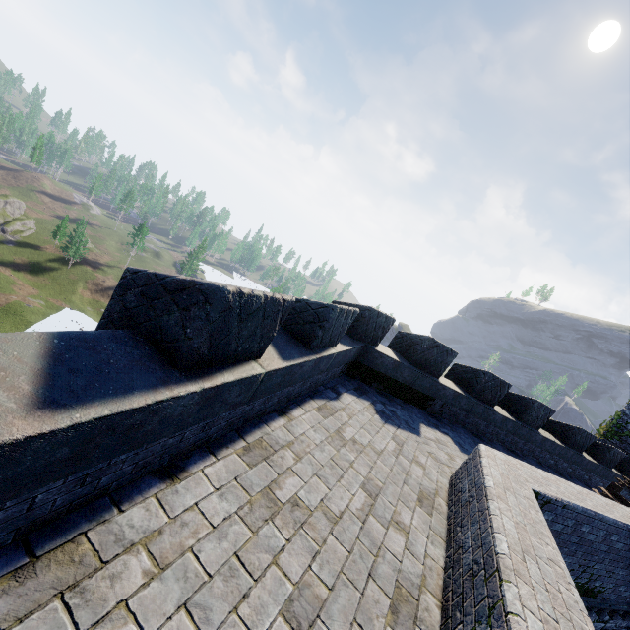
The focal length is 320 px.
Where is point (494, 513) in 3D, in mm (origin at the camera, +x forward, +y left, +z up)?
(4070, -2321, -2563)

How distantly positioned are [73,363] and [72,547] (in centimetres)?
131

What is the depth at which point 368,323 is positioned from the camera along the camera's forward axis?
8234 mm

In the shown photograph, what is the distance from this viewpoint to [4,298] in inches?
1738

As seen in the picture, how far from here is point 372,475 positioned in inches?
204

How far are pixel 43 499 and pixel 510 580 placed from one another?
3.97 m

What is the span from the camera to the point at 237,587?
8.54 ft

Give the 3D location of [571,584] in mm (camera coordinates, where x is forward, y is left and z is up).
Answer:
(3561, -2899, -3043)

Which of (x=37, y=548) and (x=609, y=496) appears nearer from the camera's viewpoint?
(x=37, y=548)

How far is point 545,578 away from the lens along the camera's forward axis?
11.1 feet

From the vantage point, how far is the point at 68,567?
2150 millimetres

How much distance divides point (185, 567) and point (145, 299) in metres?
2.32

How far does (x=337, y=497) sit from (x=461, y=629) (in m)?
1.73

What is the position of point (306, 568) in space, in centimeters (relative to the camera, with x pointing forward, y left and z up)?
(311, 8, -250)

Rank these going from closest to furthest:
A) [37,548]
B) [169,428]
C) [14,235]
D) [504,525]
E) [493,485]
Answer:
[37,548] < [169,428] < [504,525] < [493,485] < [14,235]

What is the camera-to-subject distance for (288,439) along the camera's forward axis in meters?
4.75

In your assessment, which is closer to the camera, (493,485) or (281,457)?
(281,457)

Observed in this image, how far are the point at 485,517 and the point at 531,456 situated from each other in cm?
1090

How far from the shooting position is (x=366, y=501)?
4527 mm

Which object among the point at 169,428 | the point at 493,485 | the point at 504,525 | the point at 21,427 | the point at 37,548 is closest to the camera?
the point at 21,427

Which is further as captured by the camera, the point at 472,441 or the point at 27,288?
the point at 27,288

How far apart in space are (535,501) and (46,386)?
22.4 ft

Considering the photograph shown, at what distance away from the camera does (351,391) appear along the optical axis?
26.1 feet
